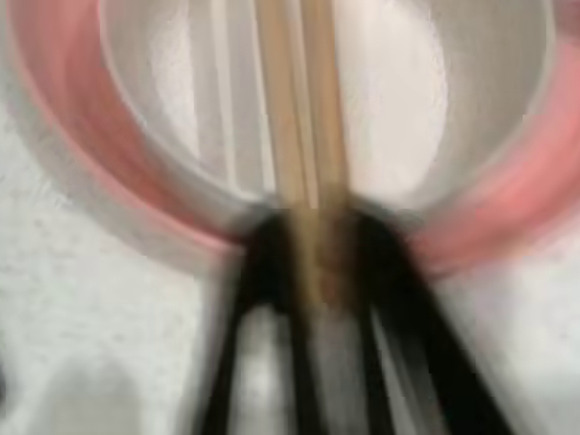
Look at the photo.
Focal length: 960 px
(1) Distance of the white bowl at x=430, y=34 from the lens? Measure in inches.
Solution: 11.6 inches
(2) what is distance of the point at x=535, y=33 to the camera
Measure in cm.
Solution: 25.9 centimetres
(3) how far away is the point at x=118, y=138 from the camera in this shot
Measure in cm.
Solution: 26.4 centimetres
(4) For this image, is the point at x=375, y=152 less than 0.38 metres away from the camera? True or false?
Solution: true
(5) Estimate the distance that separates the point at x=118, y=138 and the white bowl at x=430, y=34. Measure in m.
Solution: 0.101 metres
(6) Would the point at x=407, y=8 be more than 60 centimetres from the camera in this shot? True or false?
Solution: false
